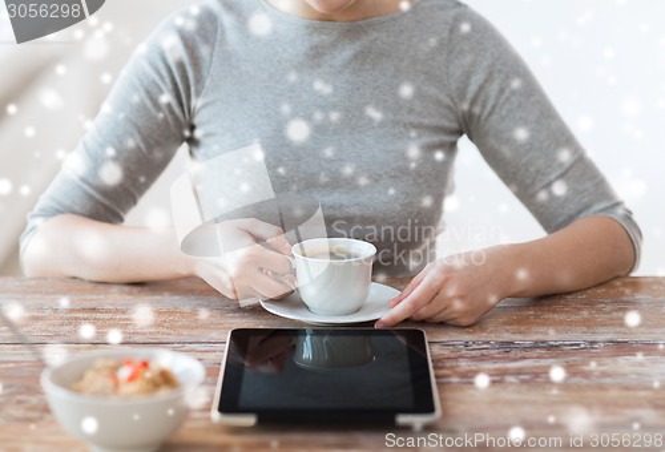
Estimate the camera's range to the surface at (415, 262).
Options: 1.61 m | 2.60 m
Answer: 1.61 m
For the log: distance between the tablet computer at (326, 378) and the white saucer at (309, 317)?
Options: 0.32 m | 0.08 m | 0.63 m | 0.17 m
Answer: 0.17 m
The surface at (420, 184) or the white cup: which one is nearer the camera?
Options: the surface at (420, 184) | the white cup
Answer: the white cup
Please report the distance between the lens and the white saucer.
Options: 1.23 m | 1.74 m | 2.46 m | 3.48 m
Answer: 1.23 m
